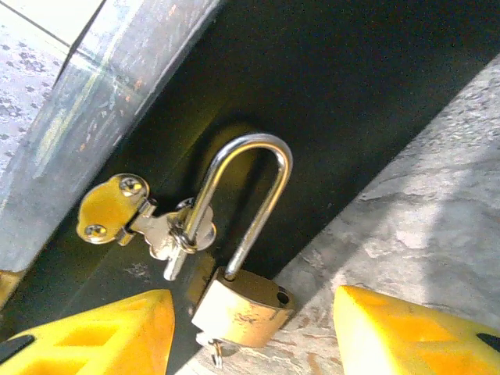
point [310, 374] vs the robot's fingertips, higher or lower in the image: lower
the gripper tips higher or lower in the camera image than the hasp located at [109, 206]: lower
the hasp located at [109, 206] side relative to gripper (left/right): left
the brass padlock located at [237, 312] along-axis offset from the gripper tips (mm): 7
